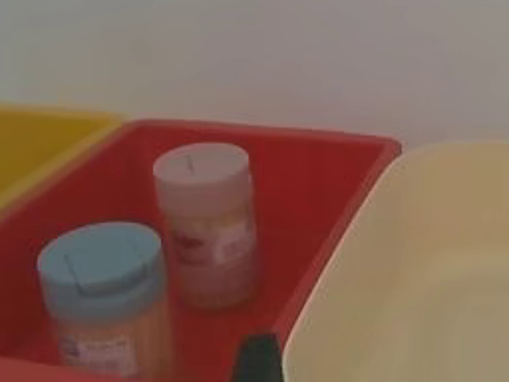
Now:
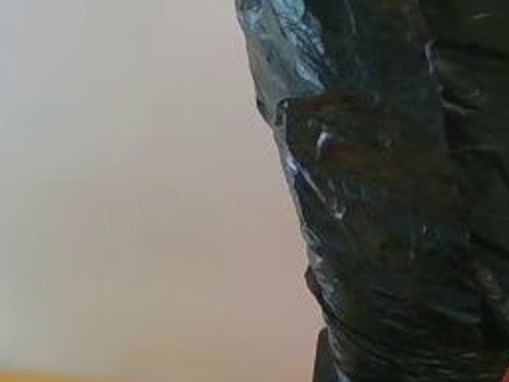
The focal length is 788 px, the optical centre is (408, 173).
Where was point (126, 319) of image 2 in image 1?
[51, 84]
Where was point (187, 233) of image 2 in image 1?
[124, 2]
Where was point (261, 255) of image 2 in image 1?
[190, 23]
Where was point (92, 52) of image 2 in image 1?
out of view
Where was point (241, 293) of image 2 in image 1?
[167, 57]
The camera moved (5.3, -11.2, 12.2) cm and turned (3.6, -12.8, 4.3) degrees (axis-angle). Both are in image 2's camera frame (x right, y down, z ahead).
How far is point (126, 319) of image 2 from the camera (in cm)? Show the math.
Same point in image 1: (51, 84)
Lens distortion: small
With the camera's turn undone = (51, 84) rotated by (-3.6, 12.8, -4.3) degrees = (244, 157)
Parallax in y = 157 - 319 = -162 px
Pixels from centre = 157 - 173 = -16 px
Depth = (focal length * move down - pixels from centre * move ahead) / parallax = (788 * (-11.2) - (-16) * 12.2) / (-162) = (-8825.6 - (-195.2)) / (-162) = -8630.4 / (-162) = 53.3 cm
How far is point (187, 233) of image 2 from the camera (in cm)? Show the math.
Same point in image 1: (124, 2)
Lens distortion: small
With the camera's turn undone = (124, 2) rotated by (-3.6, 12.8, -4.3) degrees = (304, 75)
Parallax in y = 75 - 233 = -158 px
Pixels from centre = 75 - 173 = -98 px
Depth = (focal length * move down - pixels from centre * move ahead) / parallax = (788 * (-11.2) - (-98) * 12.2) / (-158) = (-8825.6 - (-1195.6)) / (-158) = -7630 / (-158) = 48.3 cm
